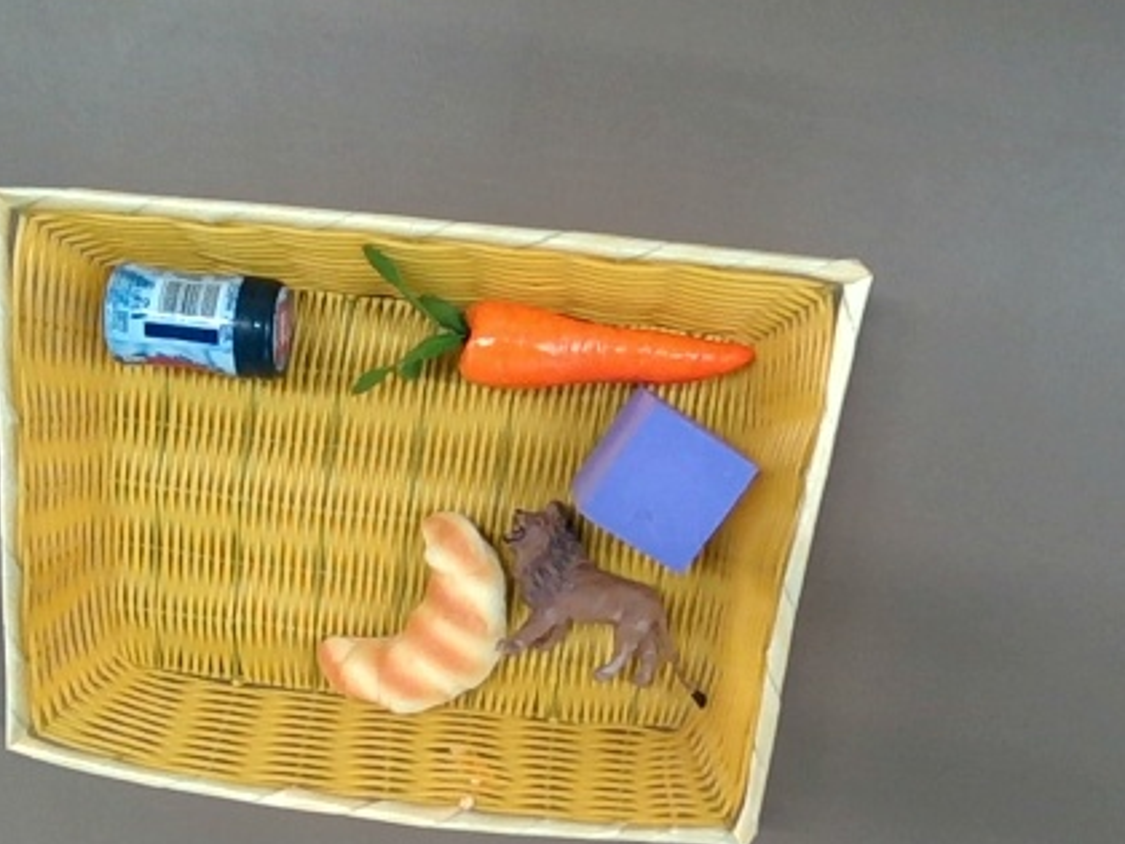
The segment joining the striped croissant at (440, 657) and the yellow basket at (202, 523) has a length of 15 cm.
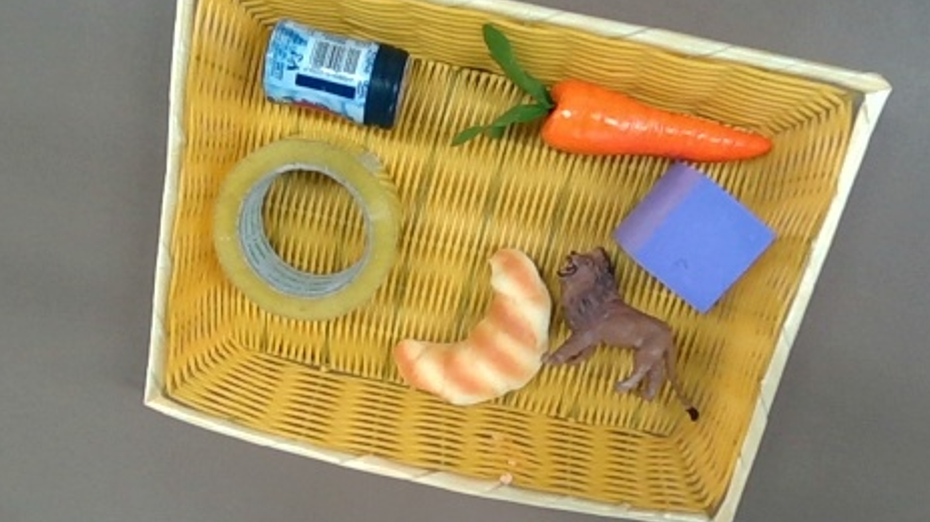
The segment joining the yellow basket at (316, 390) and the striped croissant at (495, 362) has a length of 13 cm.
